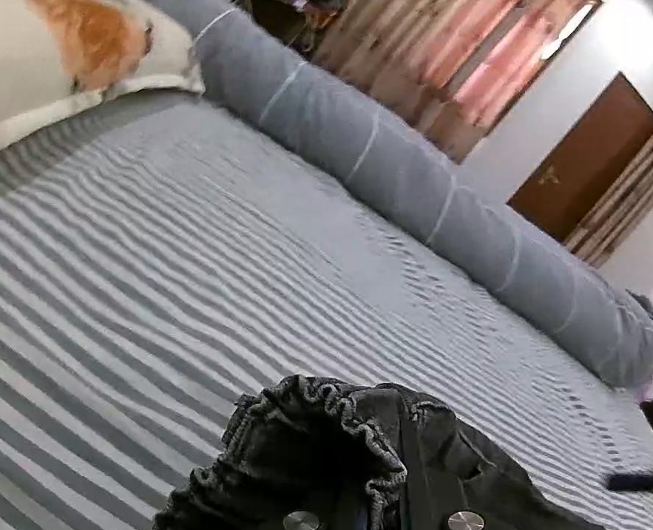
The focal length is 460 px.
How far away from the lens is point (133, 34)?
414 mm

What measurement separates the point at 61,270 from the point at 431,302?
1.582ft

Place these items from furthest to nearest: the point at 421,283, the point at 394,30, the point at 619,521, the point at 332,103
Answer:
the point at 394,30 > the point at 332,103 > the point at 421,283 > the point at 619,521

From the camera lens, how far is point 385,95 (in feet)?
10.199

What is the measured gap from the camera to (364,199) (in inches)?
32.14

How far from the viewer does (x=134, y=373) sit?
0.231 m

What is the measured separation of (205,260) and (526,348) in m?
0.624

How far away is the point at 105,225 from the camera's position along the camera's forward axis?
1.022ft

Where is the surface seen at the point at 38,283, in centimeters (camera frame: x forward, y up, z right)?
(23.1, -0.6, -17.2)

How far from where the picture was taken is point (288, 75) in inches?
30.40

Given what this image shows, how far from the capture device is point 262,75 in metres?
0.753

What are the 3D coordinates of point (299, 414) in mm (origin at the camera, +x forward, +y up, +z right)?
(108, -36, -7)

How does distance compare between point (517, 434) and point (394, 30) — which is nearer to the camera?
point (517, 434)

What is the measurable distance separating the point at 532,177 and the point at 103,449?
3678 millimetres

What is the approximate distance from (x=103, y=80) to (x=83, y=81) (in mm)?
41

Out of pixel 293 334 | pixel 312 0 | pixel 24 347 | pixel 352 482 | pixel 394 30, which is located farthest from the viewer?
pixel 394 30

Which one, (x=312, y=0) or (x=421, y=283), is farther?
(x=312, y=0)

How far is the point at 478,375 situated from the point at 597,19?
3547 millimetres

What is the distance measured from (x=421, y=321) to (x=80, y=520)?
17.92 inches

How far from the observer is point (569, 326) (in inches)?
36.63

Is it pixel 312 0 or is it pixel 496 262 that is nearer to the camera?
pixel 496 262

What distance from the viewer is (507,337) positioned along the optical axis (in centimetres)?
72.6

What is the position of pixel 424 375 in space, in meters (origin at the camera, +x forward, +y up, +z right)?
(0.435, -0.109, 0.097)
